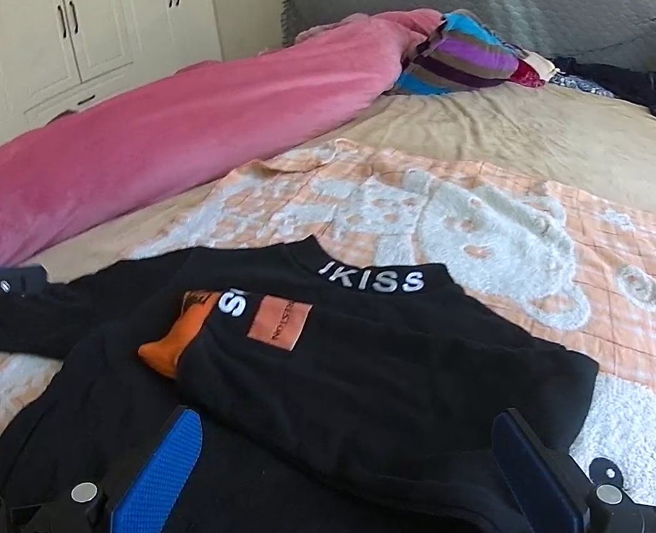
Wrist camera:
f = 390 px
Where along the depth axis is point x=622, y=485, counting from the camera in inches? Roughly is fine. Tell me briefly.
Answer:
Maybe 7 in.
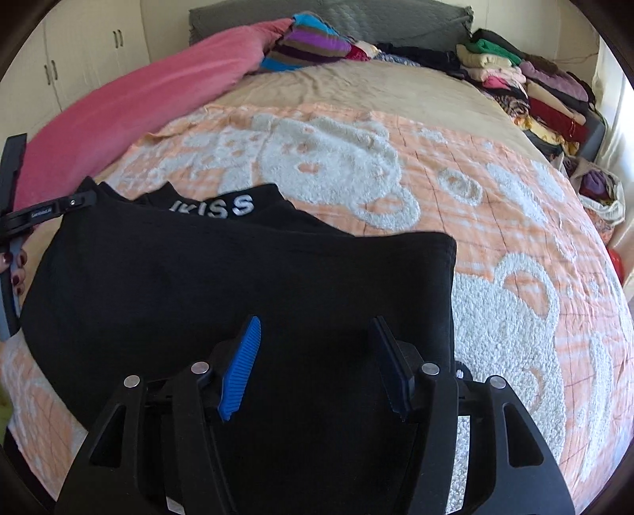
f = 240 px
Where along the depth axis is point x=316, y=185, counting from the camera in inches? Roughly is fine. Tell me briefly.
Answer:
Maybe 10 in.
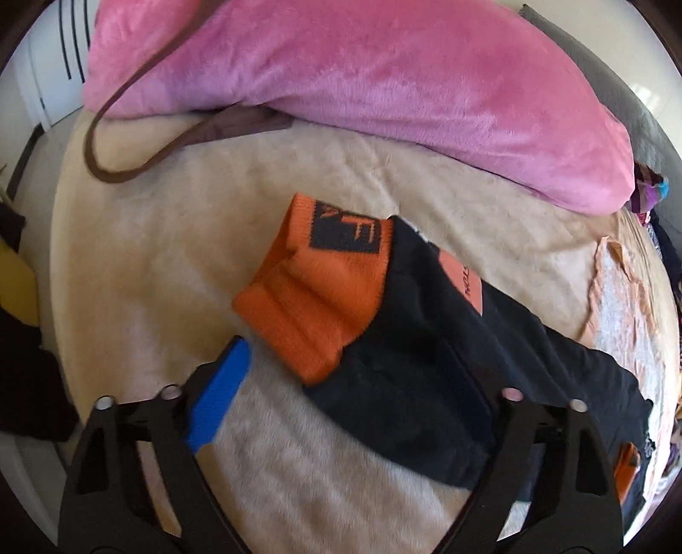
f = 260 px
Where along the depth axis is point x=331, y=381, counting from the camera in inches? Roughly is fine. Tell me briefly.
Answer:
Maybe 4 in.
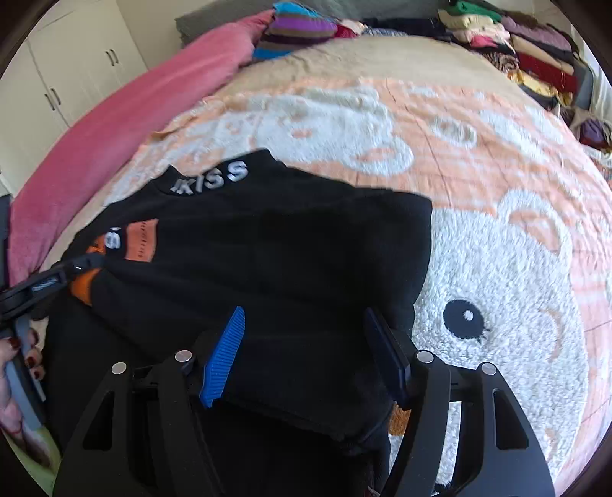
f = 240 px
Where along the depth axis is point x=223, y=72, counting from the camera in inches? Roughly is fine. Tell me briefly.
Answer:
Maybe 21 in.
